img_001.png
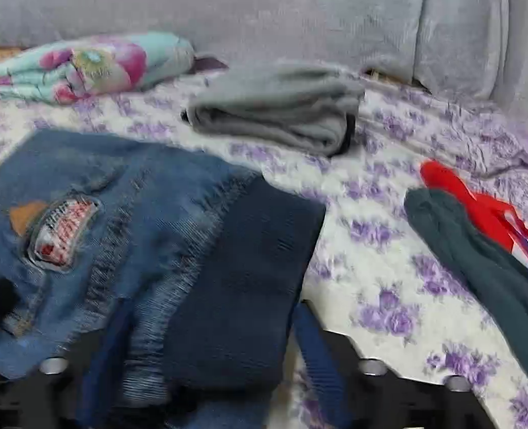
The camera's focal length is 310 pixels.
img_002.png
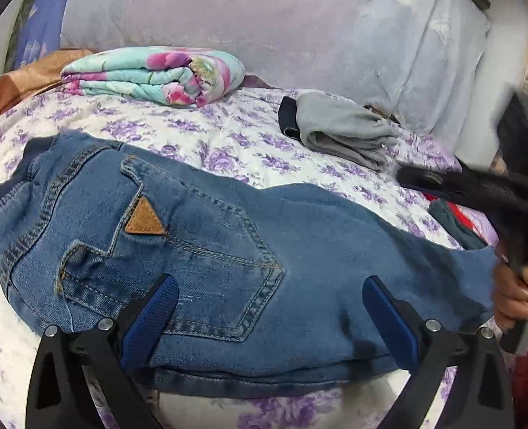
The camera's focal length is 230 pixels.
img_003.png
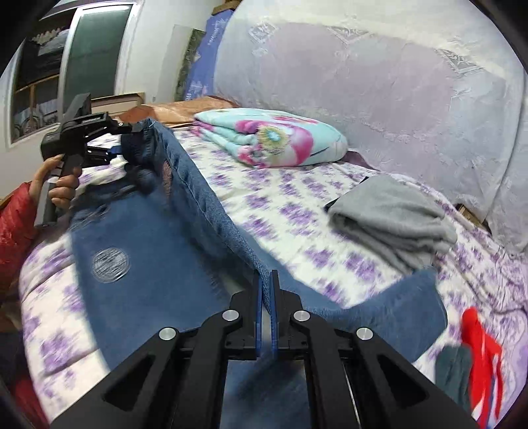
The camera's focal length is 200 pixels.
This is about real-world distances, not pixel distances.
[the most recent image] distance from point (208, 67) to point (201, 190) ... 55.1 inches
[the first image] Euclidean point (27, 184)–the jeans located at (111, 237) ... 3.0 inches
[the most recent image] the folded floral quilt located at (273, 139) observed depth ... 18.6 inches
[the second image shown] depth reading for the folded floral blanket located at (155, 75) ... 13.8 inches
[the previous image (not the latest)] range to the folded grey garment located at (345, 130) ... 16.4 inches
